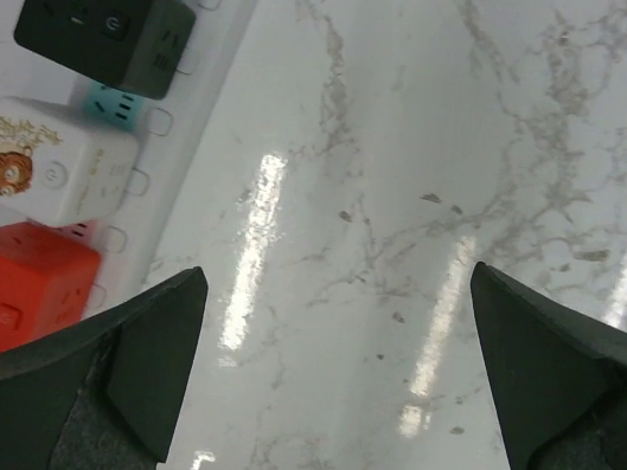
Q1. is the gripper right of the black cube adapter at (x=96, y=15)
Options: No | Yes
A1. Yes

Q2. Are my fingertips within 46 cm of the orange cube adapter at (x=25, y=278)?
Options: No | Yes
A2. Yes

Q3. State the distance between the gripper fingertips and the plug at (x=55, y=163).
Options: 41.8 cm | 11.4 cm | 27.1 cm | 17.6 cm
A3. 17.6 cm

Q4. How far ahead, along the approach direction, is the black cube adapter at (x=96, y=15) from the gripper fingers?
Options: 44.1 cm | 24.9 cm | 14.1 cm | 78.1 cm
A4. 14.1 cm

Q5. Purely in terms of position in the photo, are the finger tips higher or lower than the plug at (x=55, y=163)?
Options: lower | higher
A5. lower

